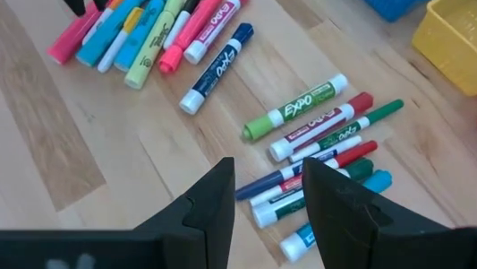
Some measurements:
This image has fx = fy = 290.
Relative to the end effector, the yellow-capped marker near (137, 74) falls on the left.
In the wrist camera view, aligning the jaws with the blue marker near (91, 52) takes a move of 16.4 cm to the left and 1.3 cm up.
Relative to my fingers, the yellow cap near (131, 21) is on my left.
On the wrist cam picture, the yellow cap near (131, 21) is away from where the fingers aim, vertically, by 4.1 cm up.
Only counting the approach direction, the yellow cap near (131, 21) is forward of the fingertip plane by 23.5 cm.
